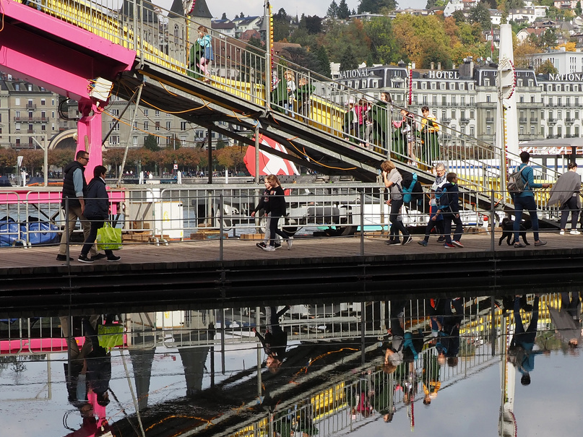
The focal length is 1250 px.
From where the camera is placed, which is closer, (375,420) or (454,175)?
(375,420)

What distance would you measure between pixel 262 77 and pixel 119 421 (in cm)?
1610

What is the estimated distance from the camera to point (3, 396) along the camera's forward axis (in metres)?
11.3

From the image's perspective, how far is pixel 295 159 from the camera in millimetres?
26828

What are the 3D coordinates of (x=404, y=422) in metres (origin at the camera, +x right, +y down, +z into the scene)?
(0.93, 1.69, 10.26)

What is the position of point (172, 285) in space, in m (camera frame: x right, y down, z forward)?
(-1.85, 1.05, 19.34)

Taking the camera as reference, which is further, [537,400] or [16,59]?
[16,59]

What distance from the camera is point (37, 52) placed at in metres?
23.7

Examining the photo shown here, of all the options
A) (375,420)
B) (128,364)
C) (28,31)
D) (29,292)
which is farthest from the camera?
(28,31)

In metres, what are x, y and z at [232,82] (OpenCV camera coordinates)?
(-1.19, -2.72, 25.08)

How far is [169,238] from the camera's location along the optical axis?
2411 cm

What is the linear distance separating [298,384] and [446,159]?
1792cm

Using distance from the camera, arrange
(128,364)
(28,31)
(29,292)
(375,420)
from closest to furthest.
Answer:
(375,420)
(128,364)
(29,292)
(28,31)

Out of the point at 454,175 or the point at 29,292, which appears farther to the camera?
the point at 454,175

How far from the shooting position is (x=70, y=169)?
64.0ft

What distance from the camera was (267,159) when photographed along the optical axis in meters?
32.0

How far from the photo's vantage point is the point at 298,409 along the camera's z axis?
10.6 metres

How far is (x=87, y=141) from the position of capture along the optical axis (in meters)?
23.9

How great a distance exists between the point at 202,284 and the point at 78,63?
6570 millimetres

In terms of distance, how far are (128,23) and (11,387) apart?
13.4 metres

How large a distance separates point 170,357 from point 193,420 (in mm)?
3204

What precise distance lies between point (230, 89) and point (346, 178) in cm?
716

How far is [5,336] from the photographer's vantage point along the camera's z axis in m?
15.0
